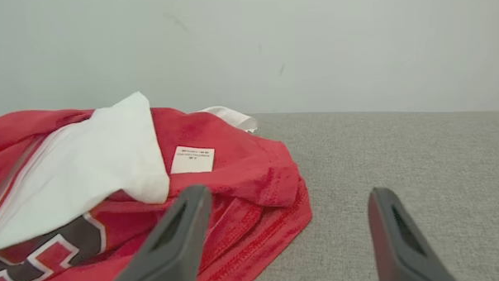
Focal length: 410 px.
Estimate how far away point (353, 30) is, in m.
0.595
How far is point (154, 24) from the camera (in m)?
0.620
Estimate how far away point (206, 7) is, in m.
0.601
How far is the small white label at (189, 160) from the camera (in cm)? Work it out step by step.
Actual span ≈ 2.5 cm
Endpoints: (173, 160), (213, 160)
Span in the image = 213 - 173 = 40 px
Distance from the camera = focal length * actual span / span in the image = 410 * 2.5 / 40 = 25.6 cm
